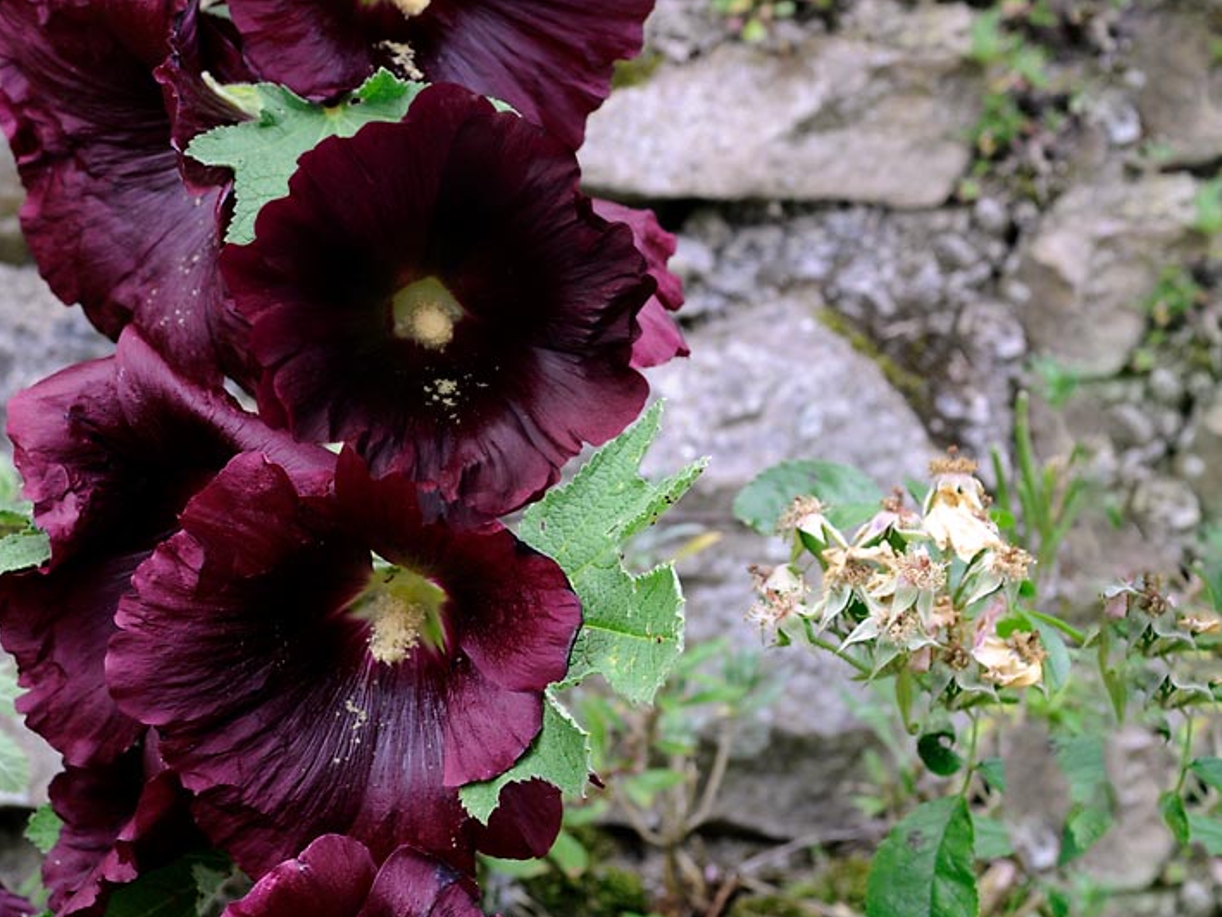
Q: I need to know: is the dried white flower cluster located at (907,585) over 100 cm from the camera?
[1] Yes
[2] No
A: 2
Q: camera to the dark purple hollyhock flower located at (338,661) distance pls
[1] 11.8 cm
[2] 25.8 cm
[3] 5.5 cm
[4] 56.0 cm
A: 4
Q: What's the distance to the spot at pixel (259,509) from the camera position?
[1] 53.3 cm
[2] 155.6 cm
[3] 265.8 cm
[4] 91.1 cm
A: 1
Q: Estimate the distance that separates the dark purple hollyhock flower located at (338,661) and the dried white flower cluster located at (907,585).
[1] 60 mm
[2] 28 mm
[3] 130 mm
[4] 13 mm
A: 3
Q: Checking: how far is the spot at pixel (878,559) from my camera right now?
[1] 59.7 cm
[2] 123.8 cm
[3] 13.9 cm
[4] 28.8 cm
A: 1
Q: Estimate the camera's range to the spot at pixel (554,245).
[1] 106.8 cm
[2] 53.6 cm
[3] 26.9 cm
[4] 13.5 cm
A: 2
